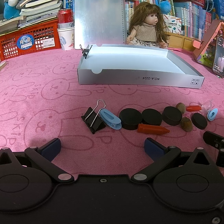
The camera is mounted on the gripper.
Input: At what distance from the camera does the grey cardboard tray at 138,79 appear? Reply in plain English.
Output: Roughly 9.8 inches.
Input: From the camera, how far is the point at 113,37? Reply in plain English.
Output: Estimated at 18.6 inches.
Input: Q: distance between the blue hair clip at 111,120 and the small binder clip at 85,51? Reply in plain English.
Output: They're about 9.7 inches apart.
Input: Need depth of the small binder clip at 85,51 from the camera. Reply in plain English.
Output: I'd estimate 12.7 inches.
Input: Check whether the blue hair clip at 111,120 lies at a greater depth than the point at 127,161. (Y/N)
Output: Y
